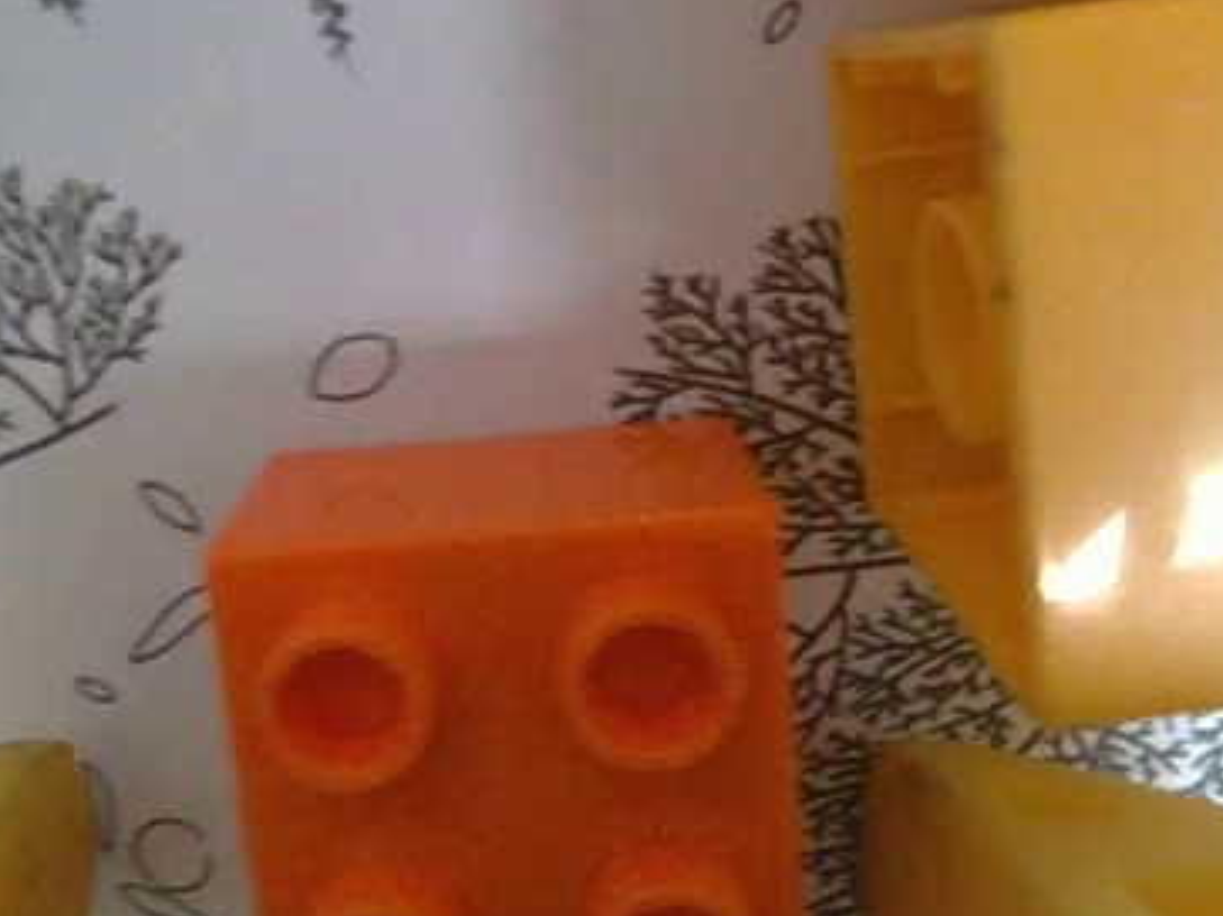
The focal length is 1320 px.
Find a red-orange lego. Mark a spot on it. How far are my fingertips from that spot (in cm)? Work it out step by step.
Where the fingertips would meet: pixel (488, 795), depth ~ 9.4 cm
Red-orange lego: pixel (517, 756), depth ~ 7.0 cm
Forward = object depth - fingertip depth = 7.0 - 9.4 = -2.4 cm
Right of the fingertips ~ 0.1 cm
Down from the fingertips ~ -1.1 cm
Straight-line distance = sqrt(forward**2 + right**2 + down**2) = sqrt((-2.4)**2 + 0.1**2 + (-1.1)**2) = 2.6 cm
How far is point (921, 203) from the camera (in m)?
0.072
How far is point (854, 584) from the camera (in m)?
0.089
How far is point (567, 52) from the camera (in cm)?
8.4
